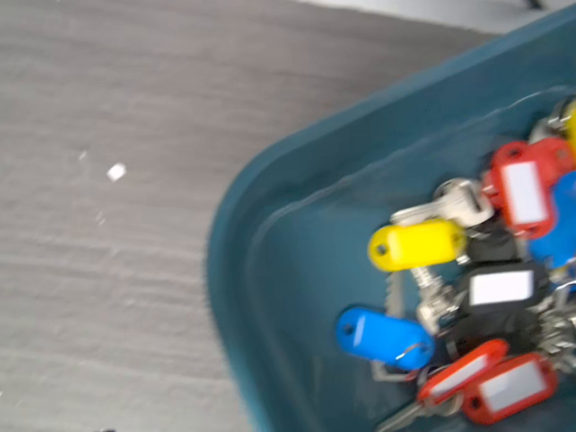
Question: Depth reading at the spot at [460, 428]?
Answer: Approximately 19.5 centimeters.

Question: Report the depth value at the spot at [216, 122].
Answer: Approximately 21.5 centimeters.

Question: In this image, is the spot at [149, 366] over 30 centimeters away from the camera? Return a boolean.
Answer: False

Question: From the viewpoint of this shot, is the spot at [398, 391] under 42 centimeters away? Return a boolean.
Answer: True

